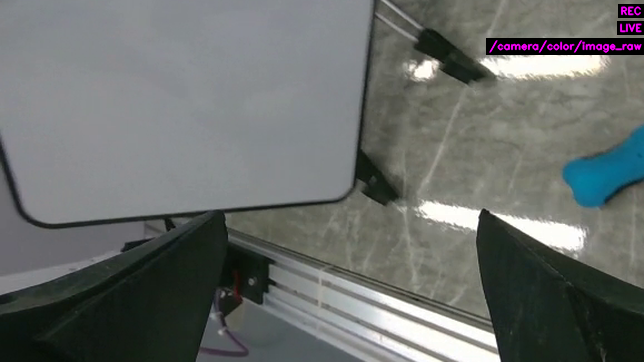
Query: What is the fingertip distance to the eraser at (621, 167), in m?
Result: 0.242 m
